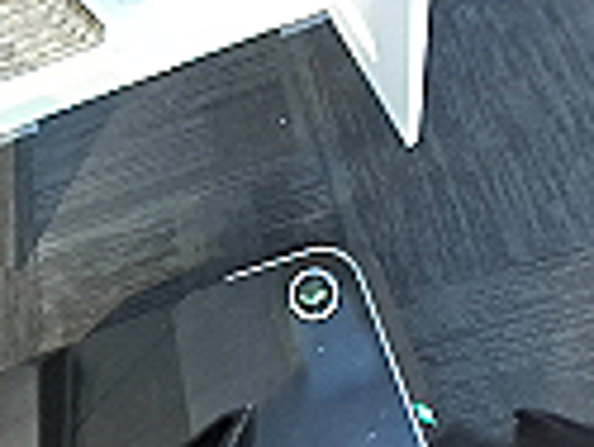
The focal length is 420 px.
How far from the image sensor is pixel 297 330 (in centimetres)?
44.7

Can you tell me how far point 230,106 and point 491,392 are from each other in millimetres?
703

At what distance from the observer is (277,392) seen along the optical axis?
17.17 inches

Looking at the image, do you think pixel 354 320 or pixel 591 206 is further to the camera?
pixel 591 206

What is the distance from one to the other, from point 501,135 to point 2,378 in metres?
0.82

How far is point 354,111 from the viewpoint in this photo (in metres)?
0.78

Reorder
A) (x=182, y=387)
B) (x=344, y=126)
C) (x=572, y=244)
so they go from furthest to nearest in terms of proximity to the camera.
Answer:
(x=344, y=126) → (x=572, y=244) → (x=182, y=387)

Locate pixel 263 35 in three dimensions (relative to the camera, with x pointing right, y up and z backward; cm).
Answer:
(-6.8, 39.3, -87.7)

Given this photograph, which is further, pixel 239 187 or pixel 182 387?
pixel 239 187

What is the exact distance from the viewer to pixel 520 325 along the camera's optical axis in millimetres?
628

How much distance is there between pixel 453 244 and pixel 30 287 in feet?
2.76

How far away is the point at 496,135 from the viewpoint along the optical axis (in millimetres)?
698

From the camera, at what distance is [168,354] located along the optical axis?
52.6cm

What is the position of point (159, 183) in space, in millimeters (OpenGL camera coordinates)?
(-278, 82, -862)

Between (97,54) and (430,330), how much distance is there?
84.0 centimetres

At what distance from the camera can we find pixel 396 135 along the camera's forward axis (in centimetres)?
74.8

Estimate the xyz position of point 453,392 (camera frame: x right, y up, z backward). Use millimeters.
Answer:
(247, -265, -634)

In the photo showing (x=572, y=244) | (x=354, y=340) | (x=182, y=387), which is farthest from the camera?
(x=572, y=244)

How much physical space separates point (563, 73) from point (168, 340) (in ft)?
2.48

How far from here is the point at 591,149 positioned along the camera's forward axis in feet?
2.13

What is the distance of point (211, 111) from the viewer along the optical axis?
2.844 feet

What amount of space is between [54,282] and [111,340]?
402 millimetres
